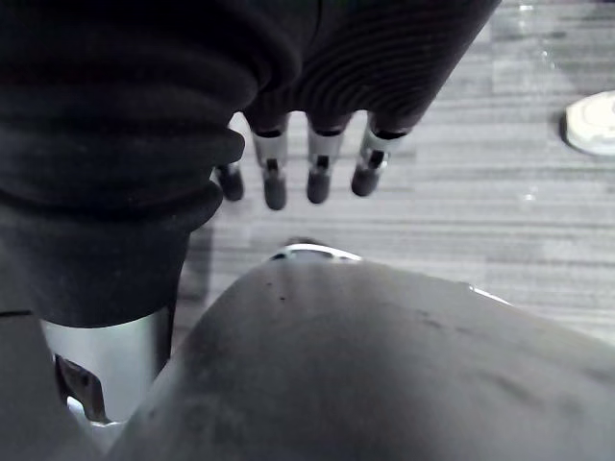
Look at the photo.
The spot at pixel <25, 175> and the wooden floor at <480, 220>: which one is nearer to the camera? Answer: It looks like the spot at pixel <25, 175> is nearer.
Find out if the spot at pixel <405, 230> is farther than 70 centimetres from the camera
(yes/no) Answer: No.
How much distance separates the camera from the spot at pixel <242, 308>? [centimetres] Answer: Roughly 11.2 centimetres.
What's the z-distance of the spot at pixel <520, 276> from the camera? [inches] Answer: Close to 21.4 inches.
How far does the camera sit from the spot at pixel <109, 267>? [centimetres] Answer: Roughly 5.4 centimetres.
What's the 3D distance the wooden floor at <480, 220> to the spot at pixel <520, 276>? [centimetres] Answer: roughly 12.5 centimetres
